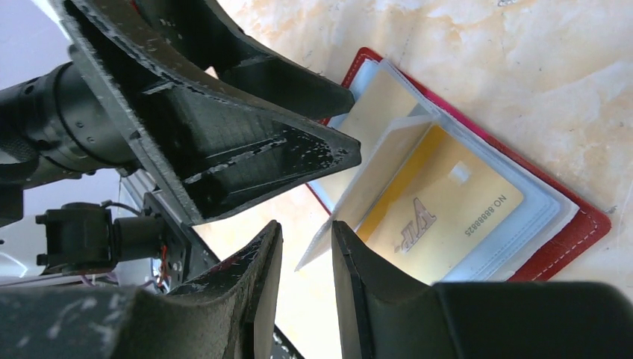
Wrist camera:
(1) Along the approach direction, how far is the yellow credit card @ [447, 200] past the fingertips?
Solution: 1.8 cm
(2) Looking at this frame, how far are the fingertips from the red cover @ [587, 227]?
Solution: 11.4 cm
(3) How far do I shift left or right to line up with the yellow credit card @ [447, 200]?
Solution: Right: 7.1 cm
